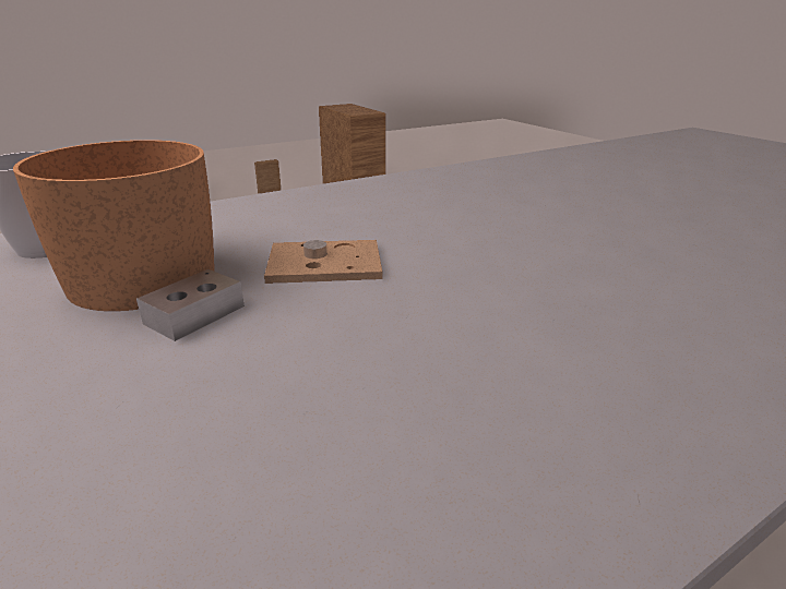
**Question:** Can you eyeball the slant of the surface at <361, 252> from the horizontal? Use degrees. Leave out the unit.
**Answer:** 0

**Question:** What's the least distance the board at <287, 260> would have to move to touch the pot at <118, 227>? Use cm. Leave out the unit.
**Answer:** 6

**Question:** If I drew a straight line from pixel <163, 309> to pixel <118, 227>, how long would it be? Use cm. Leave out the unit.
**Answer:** 9

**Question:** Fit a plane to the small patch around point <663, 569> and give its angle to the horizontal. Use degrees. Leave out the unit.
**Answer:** 0

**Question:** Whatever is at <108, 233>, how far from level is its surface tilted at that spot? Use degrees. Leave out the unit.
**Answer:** 87

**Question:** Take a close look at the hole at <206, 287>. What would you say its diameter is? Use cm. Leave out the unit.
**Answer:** 2

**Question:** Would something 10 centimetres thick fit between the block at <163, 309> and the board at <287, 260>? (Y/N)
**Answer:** N

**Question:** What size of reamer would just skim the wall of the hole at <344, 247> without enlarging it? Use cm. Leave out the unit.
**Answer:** 3

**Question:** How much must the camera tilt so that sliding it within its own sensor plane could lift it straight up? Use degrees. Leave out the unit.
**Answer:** 28

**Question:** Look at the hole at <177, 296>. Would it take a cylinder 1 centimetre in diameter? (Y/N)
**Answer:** Y

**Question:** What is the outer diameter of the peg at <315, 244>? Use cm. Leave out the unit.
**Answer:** 3

